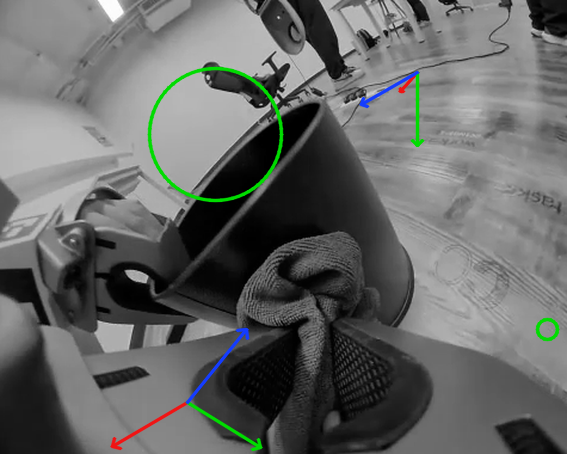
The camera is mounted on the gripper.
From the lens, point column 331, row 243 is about 9.1 centimetres away.
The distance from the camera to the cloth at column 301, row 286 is 8.7 centimetres.
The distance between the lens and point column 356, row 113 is 69.2 centimetres.
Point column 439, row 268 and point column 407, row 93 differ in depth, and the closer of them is point column 439, row 268.
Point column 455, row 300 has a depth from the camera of 15.9 centimetres.
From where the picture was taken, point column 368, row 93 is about 70.9 centimetres away.
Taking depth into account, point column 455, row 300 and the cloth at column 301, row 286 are 22.9 centimetres apart.
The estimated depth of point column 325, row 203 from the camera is 10.8 centimetres.
